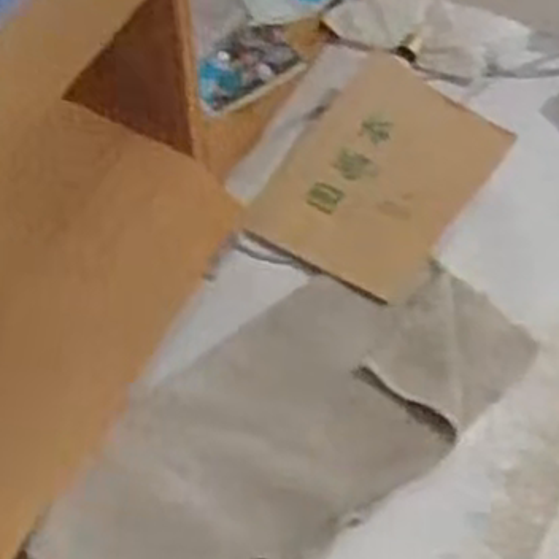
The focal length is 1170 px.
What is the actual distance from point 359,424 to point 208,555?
128 millimetres

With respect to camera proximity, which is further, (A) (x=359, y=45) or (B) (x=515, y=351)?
(A) (x=359, y=45)

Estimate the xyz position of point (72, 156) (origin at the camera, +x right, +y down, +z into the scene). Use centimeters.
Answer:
(-14.0, -8.3, 77.9)

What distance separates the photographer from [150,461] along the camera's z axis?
2.379 feet

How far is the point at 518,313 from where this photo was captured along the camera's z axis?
0.795 metres

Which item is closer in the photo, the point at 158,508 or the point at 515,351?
the point at 158,508

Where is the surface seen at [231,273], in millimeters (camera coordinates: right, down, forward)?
(-34, -4, 811)

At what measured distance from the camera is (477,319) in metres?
0.786

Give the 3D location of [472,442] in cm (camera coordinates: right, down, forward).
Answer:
(11.9, 10.0, 74.3)

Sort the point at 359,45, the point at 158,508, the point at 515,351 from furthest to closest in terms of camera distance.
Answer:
the point at 359,45
the point at 515,351
the point at 158,508

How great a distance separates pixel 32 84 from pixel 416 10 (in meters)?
0.350

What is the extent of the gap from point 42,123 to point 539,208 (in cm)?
35.3

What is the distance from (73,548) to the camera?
0.680 m

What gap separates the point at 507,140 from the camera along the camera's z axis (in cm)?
89.1

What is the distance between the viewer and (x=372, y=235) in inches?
33.38

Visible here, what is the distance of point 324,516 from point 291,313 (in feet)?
0.490

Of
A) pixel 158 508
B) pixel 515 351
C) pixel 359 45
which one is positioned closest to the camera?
pixel 158 508

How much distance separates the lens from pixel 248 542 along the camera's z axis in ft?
2.254

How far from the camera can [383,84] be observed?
0.897 meters

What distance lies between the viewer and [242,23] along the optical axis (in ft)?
2.578

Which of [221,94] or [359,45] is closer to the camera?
[221,94]

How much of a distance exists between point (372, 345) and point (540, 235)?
151mm

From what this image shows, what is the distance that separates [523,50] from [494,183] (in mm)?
153
